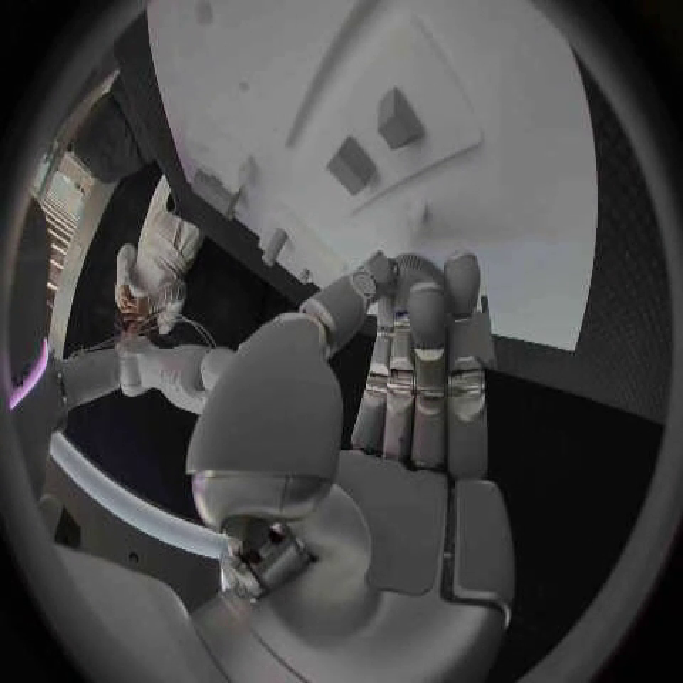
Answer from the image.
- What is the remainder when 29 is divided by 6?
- 5
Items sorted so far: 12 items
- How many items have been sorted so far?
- 12 items
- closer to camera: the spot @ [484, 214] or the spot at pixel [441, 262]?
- The spot @ [484, 214].
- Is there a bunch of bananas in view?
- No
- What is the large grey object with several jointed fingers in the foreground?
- A robotic hand
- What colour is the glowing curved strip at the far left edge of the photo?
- The glowing strip is purple.
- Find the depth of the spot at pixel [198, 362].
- 329 millimetres.
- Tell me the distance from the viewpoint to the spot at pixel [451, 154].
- 65 millimetres.
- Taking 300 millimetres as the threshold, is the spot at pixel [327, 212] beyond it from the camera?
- No.
